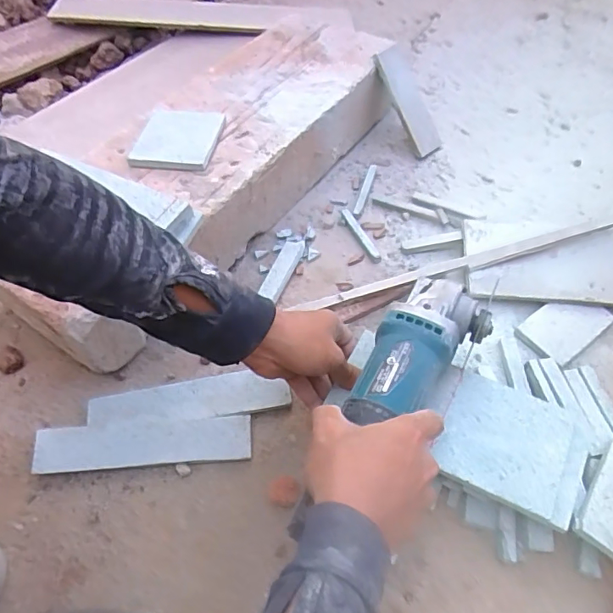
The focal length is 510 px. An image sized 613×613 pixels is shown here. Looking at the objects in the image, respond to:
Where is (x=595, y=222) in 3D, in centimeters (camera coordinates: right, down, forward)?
(33.0, -9.6, 58.6)

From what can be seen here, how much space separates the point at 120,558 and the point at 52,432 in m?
0.133

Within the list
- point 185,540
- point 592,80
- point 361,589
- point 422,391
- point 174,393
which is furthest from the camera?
point 592,80

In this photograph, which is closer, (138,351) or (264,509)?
(264,509)

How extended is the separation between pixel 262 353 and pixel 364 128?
1.589 feet

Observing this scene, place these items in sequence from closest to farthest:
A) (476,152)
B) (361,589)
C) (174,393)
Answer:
(361,589), (174,393), (476,152)

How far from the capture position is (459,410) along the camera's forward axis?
452mm

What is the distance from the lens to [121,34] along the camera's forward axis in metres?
0.959

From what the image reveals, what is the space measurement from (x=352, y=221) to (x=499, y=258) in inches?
7.36

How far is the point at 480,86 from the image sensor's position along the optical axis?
86.3cm

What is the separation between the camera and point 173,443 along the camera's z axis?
18.98 inches

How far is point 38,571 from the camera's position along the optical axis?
0.439 m

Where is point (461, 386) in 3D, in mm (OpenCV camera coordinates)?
(141, 72, 466)

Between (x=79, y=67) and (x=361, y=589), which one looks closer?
(x=361, y=589)

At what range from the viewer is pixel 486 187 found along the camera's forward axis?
2.316ft

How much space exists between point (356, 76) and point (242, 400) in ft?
1.517

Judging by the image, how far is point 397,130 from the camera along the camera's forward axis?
31.14 inches

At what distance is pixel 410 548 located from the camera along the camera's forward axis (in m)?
0.437

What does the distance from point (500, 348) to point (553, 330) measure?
0.060 m

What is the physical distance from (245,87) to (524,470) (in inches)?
22.69

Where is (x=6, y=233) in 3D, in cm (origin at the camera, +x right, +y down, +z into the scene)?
(-15.8, -3.9, 27.1)

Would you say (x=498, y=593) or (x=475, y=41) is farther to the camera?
(x=475, y=41)

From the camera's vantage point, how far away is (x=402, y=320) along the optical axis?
0.422 m
